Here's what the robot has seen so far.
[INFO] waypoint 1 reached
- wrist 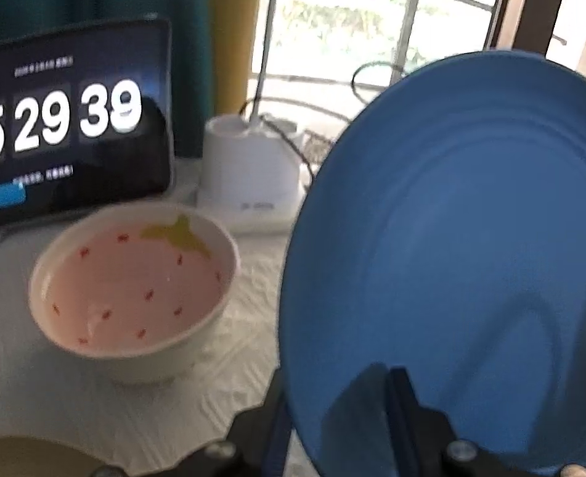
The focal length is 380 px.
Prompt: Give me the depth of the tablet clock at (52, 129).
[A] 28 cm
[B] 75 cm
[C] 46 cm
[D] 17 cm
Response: A

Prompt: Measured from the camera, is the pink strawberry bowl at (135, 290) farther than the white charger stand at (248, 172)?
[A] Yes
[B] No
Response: B

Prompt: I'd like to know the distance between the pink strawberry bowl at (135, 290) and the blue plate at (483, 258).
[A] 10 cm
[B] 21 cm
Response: B

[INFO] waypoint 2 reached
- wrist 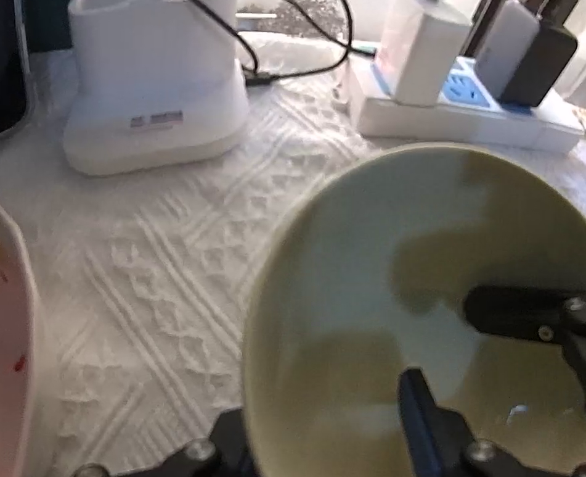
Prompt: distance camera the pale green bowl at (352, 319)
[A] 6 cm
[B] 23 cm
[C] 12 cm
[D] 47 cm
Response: C

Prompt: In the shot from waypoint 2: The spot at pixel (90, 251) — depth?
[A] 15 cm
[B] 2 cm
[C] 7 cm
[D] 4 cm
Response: A

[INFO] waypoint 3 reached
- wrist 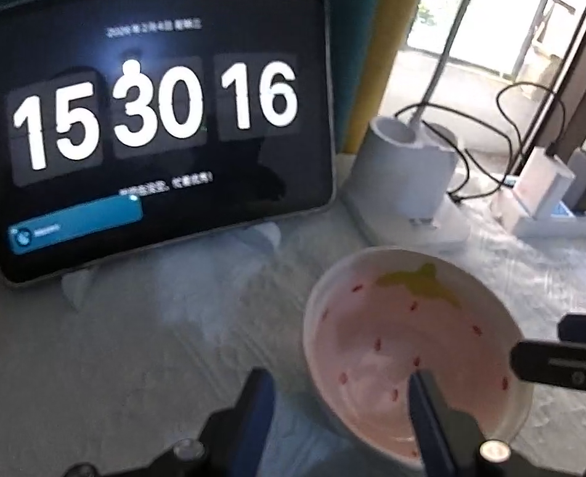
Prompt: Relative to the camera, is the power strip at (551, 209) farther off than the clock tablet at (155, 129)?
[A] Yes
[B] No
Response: A

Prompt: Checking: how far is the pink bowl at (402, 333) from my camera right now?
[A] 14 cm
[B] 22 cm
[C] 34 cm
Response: B

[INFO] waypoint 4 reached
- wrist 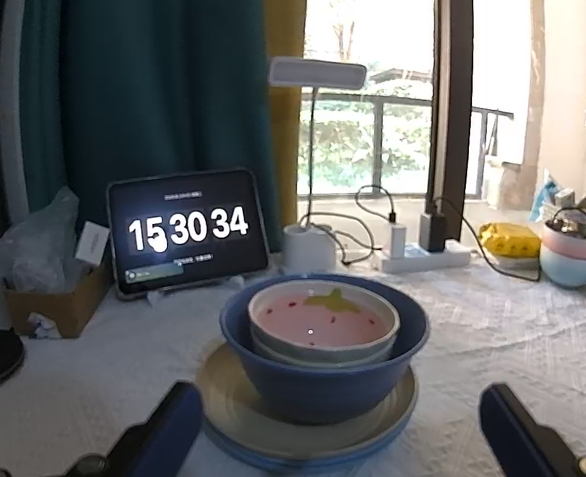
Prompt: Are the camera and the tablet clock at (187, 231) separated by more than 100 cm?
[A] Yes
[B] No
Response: B

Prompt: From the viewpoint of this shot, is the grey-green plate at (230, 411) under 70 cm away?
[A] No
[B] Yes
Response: B

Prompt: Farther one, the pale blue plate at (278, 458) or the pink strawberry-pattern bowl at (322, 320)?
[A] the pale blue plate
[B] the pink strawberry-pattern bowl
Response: B

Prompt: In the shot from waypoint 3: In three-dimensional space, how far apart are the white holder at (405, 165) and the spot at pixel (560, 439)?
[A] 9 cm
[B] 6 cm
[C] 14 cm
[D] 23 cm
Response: D

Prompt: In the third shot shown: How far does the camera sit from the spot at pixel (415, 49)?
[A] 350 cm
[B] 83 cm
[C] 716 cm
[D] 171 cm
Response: D

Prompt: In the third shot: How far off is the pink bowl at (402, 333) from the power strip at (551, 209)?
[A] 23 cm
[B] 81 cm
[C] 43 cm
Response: A

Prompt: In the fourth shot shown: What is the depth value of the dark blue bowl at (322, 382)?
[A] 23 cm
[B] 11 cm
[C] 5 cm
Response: A

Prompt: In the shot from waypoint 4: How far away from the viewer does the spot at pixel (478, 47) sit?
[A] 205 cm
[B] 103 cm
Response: A

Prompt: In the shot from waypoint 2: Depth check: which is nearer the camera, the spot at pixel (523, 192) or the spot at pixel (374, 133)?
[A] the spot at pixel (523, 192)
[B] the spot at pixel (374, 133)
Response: A

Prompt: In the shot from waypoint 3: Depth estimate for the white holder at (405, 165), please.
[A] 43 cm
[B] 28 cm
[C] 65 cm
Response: B

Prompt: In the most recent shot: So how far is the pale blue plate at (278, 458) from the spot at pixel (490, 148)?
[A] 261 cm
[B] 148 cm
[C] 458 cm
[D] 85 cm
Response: A

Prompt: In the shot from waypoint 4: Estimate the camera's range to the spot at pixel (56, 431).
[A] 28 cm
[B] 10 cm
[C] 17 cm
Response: A

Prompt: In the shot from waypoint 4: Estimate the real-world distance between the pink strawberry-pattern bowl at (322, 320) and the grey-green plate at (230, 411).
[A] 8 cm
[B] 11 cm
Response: B

